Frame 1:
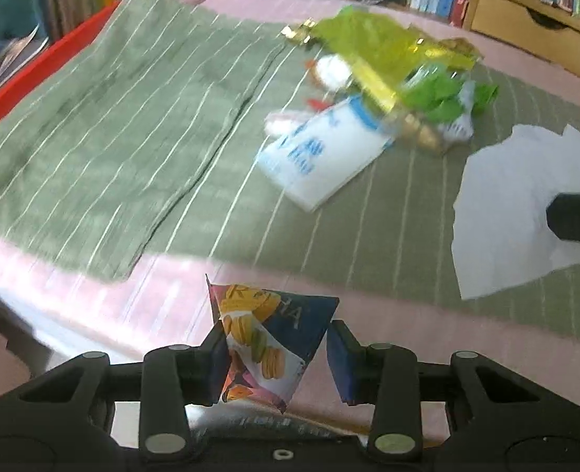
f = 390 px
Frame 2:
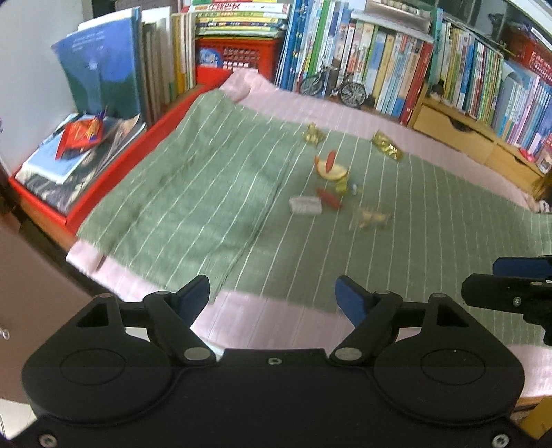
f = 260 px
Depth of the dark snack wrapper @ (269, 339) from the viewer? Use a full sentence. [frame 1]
Along the camera's viewing axis, the dark snack wrapper @ (269, 339) is 14.0 centimetres out.

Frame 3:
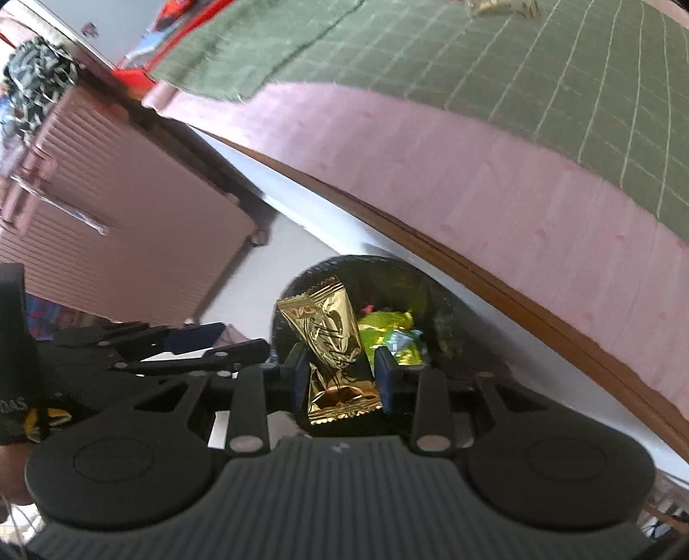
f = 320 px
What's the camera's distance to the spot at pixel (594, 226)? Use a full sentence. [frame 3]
The image puts the spot at pixel (594, 226) at a depth of 12.7 centimetres.

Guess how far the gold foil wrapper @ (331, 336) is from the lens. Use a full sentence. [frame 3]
The z-distance from the camera to the gold foil wrapper @ (331, 336) is 14.5 centimetres.

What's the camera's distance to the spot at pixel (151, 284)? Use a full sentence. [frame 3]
Seen from the camera, the spot at pixel (151, 284) lies at a depth of 79.4 centimetres.

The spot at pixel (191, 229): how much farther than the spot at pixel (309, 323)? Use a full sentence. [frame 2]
Along the optical axis, the spot at pixel (191, 229) is offset behind the spot at pixel (309, 323) by 5.7 centimetres.

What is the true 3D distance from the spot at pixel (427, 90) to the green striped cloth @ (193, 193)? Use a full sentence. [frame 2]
The direct distance between the spot at pixel (427, 90) and the green striped cloth @ (193, 193) works out to 58.1 centimetres.

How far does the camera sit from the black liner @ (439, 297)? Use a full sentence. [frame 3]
The depth at the black liner @ (439, 297) is 41.2 centimetres.

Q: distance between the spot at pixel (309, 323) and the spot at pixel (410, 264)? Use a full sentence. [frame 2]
As the crow flies, the spot at pixel (309, 323) to the spot at pixel (410, 264) is 16.7 centimetres.

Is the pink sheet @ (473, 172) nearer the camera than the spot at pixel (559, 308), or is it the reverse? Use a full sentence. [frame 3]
Of the pink sheet @ (473, 172) and the spot at pixel (559, 308), the one in front from the camera's view is the spot at pixel (559, 308).

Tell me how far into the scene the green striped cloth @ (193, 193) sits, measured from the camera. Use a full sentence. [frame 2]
In camera coordinates, the green striped cloth @ (193, 193) has a depth of 36.4 centimetres.

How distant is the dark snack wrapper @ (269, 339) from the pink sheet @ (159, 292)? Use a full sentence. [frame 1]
Measured in 3D, the distance from the pink sheet @ (159, 292) to the dark snack wrapper @ (269, 339) is 12.3 centimetres.

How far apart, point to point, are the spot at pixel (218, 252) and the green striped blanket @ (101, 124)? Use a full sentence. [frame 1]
In the real scene, the spot at pixel (218, 252) and the green striped blanket @ (101, 124) are separated by 18.3 centimetres, point to point.

